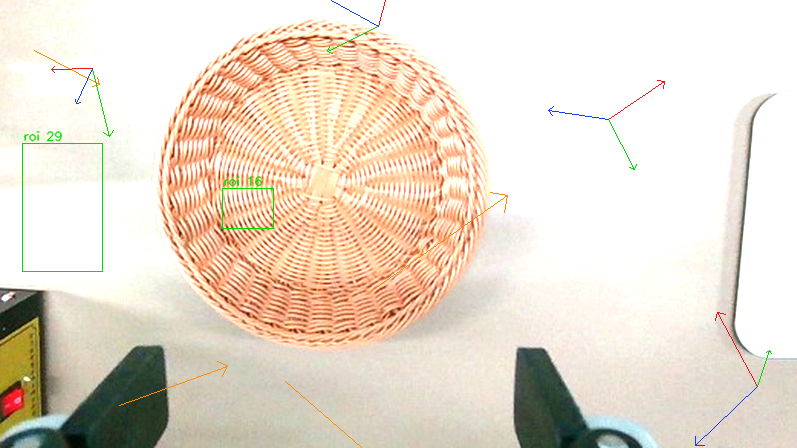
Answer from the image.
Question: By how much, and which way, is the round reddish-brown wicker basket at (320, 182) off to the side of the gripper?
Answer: 51mm to the left, roughly.

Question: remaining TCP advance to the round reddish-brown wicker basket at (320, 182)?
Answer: Roughly 401mm.

